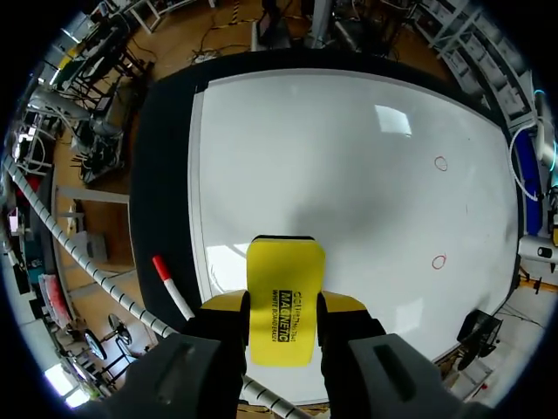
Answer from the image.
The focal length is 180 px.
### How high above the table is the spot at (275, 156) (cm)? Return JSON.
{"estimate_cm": 0.0}

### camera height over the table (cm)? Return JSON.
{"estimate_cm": 21.7}

